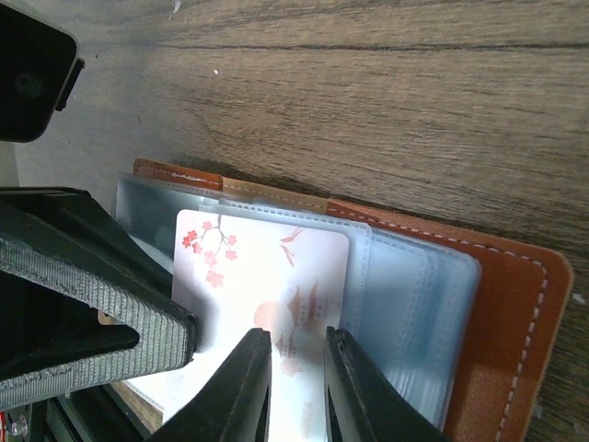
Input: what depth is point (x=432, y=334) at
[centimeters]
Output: I'd say 8.1 cm.
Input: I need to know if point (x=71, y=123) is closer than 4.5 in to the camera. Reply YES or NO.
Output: NO
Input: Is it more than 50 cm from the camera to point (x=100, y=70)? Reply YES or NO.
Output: NO
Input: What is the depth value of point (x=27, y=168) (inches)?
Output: 11.2 in.
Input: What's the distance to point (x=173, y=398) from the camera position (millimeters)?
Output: It's roughly 117 mm from the lens.
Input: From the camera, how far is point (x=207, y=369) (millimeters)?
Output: It's 112 mm away.
